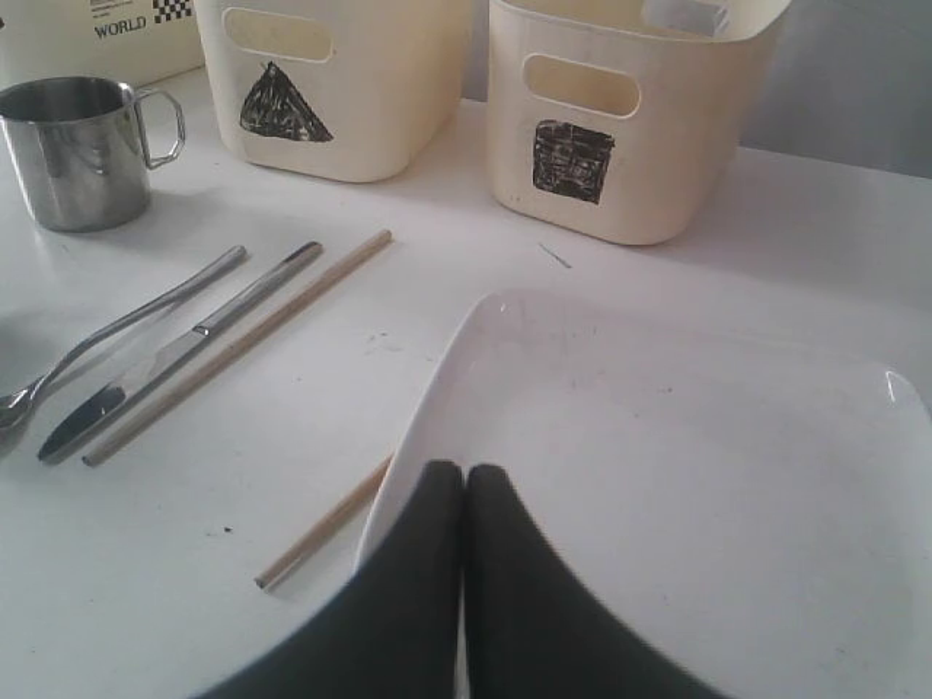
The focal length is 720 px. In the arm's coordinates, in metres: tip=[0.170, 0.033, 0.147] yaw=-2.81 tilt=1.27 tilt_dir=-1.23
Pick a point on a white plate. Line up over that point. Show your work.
White plate: pixel (685, 439)
Going straight down, the gripper lands: below the picture
Error right in the picture ≈ 0.115 m
Error up in the picture ≈ 0.174 m
Picture right, in the arm's axes = (cos(yaw), sin(yaw)) = (cos(-2.81), sin(-2.81)) = (-0.946, -0.326)
Picture up, in the arm's axes = (-sin(yaw), cos(yaw)) = (0.326, -0.946)
Move = error right * picture right + error up * picture up = 0.115 * (-0.946, -0.326) + 0.174 * (0.326, -0.946) = (-0.052, -0.202) m
Goal = tip + move = (0.170, 0.033) + (-0.052, -0.202) = (0.118, -0.169) m
Length of the move = sqrt((-0.052)^2 + (-0.202)^2) = 0.209 m
Lined up already (within 0.02 m)? 0.209 >= 0.02, so no
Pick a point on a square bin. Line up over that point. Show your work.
Square bin: pixel (612, 118)
Going straight down, the gripper lands: below the picture
Error right in the picture ≈ 0.097 m
Error up in the picture ≈ 0.368 m
Picture right, in the arm's axes = (cos(yaw), sin(yaw)) = (cos(-2.81), sin(-2.81)) = (-0.946, -0.326)
Picture up, in the arm's axes = (-sin(yaw), cos(yaw)) = (0.326, -0.946)
Move = error right * picture right + error up * picture up = 0.097 * (-0.946, -0.326) + 0.368 * (0.326, -0.946) = (0.028, -0.380) m
Goal = tip + move = (0.170, 0.033) + (0.028, -0.380) = (0.198, -0.347) m
Length of the move = sqrt(0.028^2 + (-0.380)^2) = 0.381 m
Lined up already (within 0.02 m)? 0.381 >= 0.02, so no
